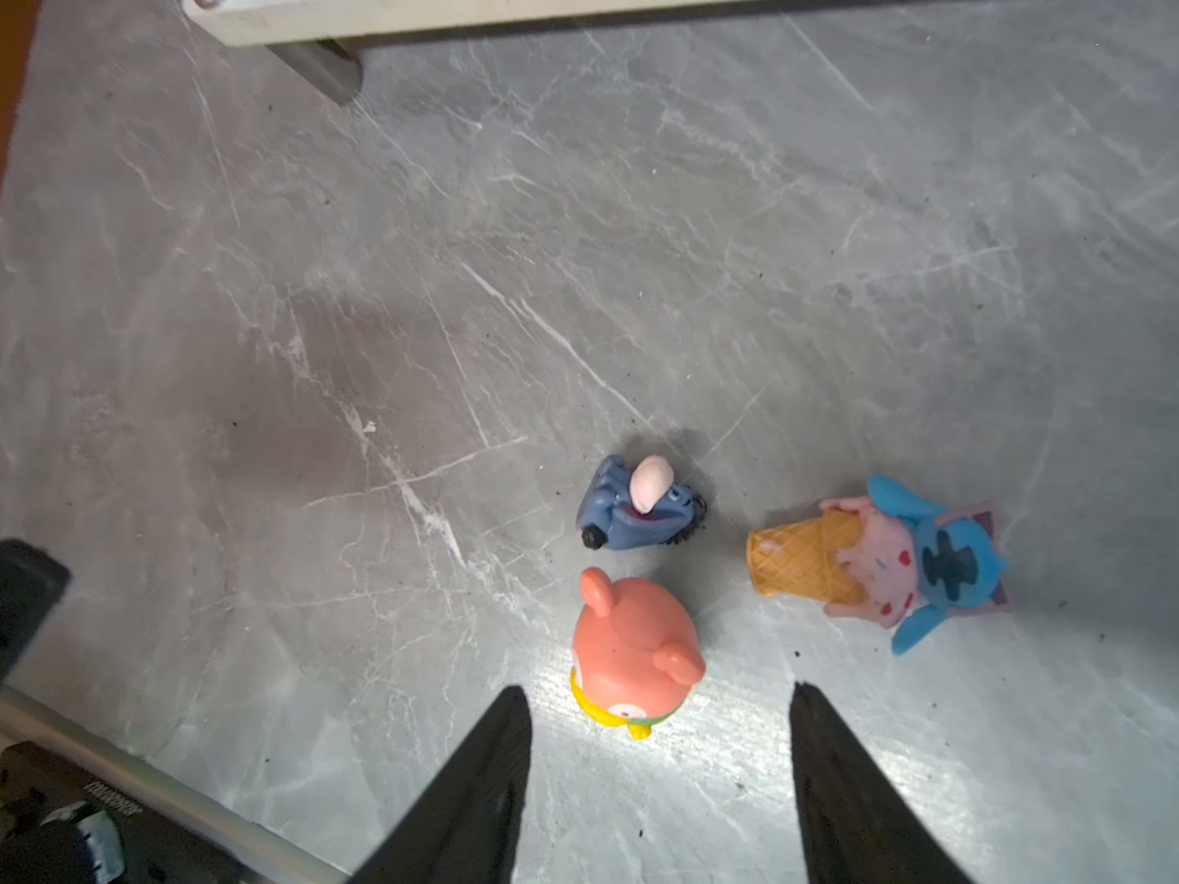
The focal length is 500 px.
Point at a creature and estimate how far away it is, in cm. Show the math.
Location: (638, 664)
Endpoints: (573, 649), (704, 664)
Size in the image = √((704 - 573)² + (664 - 649)²) = 132 px
Physical size ≈ 4.1 cm
Depth = focal length × physical size / size in the image = 500 × 4.1 / 132 = 15.5 cm
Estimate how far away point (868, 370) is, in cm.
18.7
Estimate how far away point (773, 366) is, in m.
0.198
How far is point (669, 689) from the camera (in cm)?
14.6
